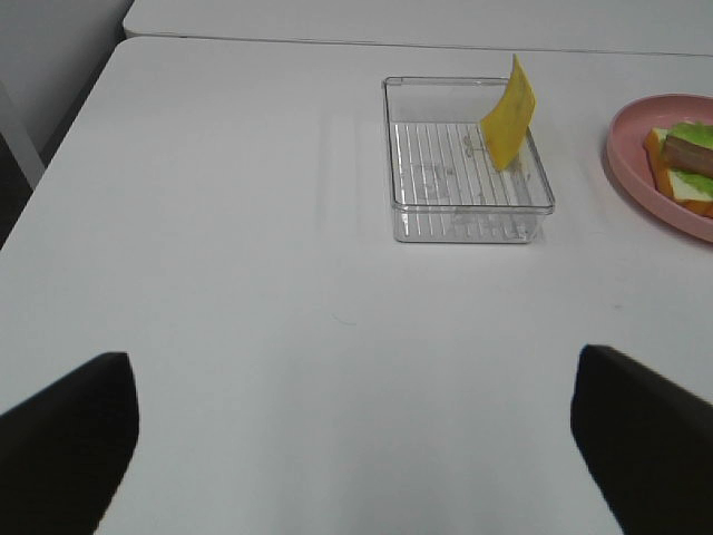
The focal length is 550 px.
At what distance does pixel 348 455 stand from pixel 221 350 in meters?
0.119

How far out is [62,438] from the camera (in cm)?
9.3

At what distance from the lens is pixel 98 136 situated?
55.7cm

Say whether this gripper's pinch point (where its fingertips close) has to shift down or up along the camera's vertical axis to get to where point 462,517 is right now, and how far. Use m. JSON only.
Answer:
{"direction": "down", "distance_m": 0.133}

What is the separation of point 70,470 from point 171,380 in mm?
305

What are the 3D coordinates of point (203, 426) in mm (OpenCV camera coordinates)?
(-99, 121, 364)

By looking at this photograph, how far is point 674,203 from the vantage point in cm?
47.8

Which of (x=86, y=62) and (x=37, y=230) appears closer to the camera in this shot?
(x=37, y=230)

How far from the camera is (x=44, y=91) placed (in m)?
0.583

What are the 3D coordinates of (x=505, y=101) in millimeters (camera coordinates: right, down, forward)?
(151, -141, 553)

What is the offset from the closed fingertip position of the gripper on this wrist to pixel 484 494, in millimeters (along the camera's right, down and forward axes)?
(80, 123, 221)

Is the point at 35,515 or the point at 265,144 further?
the point at 265,144

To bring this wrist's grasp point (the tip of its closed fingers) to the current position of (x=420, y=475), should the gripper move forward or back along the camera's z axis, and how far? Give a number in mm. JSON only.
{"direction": "forward", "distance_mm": 227}

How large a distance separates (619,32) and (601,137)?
0.789ft

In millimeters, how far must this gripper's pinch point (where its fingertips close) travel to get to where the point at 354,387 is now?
274

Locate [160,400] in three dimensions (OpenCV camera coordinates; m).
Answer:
(-0.131, 0.107, 0.375)

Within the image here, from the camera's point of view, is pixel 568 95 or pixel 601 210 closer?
pixel 601 210

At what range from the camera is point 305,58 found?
26.36 inches

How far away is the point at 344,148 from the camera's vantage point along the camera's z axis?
22.03 inches

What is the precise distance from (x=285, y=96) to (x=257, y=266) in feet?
0.801

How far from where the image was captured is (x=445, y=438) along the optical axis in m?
0.364

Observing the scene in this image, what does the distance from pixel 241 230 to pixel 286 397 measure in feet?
0.538

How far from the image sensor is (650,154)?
1.806 feet

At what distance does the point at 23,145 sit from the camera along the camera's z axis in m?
0.568

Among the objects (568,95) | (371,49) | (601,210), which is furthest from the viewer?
(371,49)

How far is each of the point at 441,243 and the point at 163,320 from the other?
23.6 centimetres

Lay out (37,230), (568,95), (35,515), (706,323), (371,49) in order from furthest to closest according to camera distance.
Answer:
(371,49), (568,95), (37,230), (706,323), (35,515)
